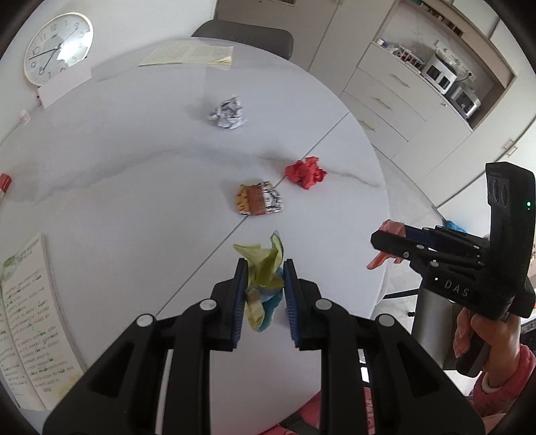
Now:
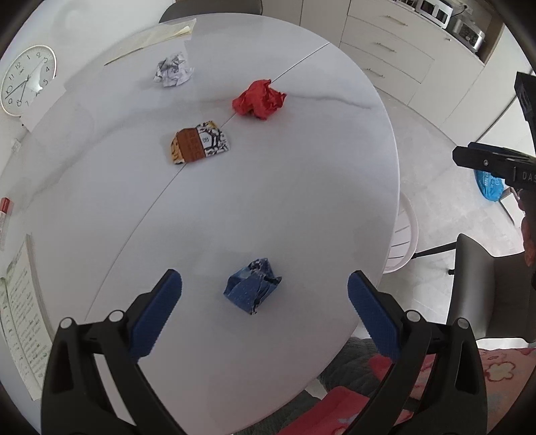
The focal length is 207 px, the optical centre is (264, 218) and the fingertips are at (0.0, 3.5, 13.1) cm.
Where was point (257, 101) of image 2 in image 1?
[309, 176]
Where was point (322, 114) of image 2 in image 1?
[345, 191]
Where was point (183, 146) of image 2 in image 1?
[252, 202]
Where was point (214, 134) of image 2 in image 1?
[273, 195]
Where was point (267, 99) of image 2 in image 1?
[315, 176]
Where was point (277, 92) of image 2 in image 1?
[321, 169]
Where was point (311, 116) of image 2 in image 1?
[338, 192]
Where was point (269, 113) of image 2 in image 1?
[311, 185]
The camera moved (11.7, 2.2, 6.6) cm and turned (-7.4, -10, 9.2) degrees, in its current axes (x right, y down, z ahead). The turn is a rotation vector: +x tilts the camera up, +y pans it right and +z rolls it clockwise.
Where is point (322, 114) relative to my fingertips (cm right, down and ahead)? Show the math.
Same point in image 1: (345, 191)
Lens distortion: large, but it mostly cancels out here
Without the rotation = (345, 191) rotated by (7.4, 10, -9.2) degrees = (385, 142)
Shift in x = 385 - 322 = 63 px
Pixels from centre = 385 - 264 = 121 px
Depth = (focal length * move right - pixels from centre * move ahead) / shift = (207 * 11.7 - 121 * 6.6) / 63 = (2421.9 - 798.6) / 63 = 1623.3 / 63 = 25.8 cm
Right of the camera ~ 8.2 cm
Down from the camera ~ -14.7 cm
From the fingertips = (right, down, depth) - fingertips = (8.2, -14.7, 25.8) - (0.0, 3.5, 13.1) = (8.2, -18.2, 12.7) cm
Is that point where the fingertips would close? no
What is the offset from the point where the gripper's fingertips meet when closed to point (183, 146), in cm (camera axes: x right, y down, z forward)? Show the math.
Same point in image 1: (252, 202)
Lens distortion: too large to triangulate
Estimated depth ~ 21.3 cm
Right of the camera ~ -9.1 cm
Down from the camera ~ -8.1 cm
From the fingertips = (right, down, depth) - fingertips = (-9.1, -8.1, 21.3) - (0.0, 3.5, 13.1) = (-9.1, -11.6, 8.2) cm
Is that point where the fingertips would close? no
